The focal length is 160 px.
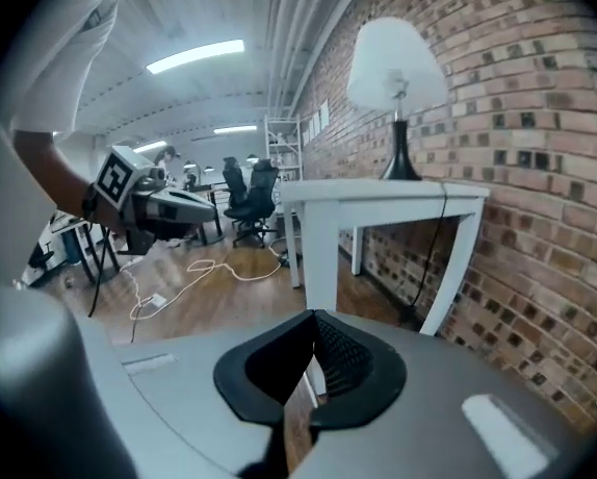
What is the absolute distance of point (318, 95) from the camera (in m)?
1.446

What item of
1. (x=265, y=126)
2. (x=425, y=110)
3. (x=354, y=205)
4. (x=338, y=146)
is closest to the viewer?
(x=354, y=205)

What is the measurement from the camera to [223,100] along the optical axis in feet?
8.844

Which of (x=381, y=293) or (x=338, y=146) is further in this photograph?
(x=338, y=146)

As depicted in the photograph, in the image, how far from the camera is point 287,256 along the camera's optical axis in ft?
4.774

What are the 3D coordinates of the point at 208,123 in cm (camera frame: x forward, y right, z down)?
(370.4, -273.3, -336.4)

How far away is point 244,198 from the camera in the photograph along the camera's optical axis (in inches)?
94.61

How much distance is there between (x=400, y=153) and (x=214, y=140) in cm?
539.5

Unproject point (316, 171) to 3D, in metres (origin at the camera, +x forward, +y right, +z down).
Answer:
(2.005, 0.236, -0.922)

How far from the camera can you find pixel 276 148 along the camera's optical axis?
106.67 inches

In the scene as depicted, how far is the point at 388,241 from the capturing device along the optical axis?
84.6 cm

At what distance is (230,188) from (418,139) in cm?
237.8

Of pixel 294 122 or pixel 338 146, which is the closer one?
pixel 338 146

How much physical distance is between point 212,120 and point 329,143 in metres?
4.257

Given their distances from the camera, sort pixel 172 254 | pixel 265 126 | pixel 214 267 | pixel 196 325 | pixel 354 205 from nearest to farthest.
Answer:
pixel 354 205
pixel 196 325
pixel 214 267
pixel 172 254
pixel 265 126

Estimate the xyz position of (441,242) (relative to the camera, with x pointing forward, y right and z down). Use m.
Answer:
(0.500, 0.587, 0.016)

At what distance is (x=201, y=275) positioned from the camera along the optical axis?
1.370 m

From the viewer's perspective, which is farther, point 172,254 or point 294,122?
point 294,122

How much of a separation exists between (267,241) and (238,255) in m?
0.481

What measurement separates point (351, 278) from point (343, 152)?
3.482ft

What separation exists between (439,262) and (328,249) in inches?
24.72

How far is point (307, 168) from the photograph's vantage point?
2.426 meters

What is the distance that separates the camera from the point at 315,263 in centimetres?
24.1
